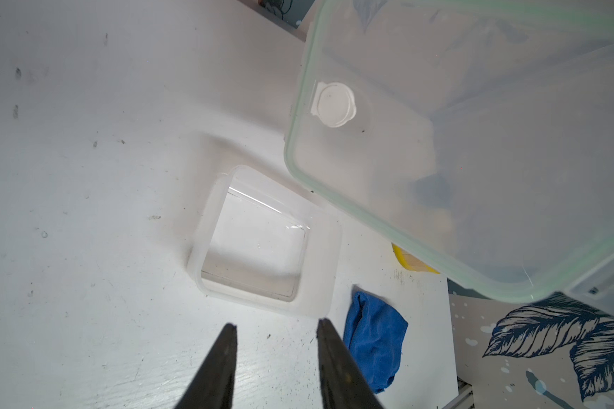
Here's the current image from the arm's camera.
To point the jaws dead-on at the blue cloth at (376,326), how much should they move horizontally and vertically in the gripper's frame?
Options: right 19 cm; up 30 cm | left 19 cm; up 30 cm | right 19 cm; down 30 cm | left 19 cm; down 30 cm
right 19 cm; down 30 cm
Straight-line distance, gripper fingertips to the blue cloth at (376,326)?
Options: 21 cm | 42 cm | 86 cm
42 cm
